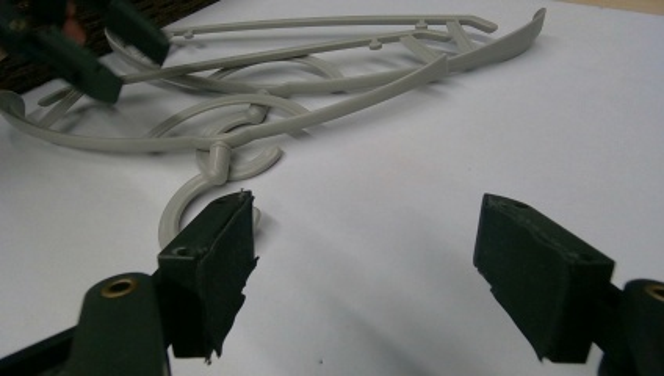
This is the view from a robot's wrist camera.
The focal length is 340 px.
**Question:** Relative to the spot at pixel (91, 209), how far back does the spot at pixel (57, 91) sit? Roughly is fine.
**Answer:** Roughly 9 cm

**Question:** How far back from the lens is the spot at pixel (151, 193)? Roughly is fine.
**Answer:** Roughly 22 cm

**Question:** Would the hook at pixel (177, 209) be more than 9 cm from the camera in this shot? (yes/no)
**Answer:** Yes

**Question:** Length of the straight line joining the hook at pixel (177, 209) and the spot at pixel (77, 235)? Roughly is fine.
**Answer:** Roughly 6 cm

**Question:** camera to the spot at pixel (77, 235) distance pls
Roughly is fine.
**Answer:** Roughly 21 cm

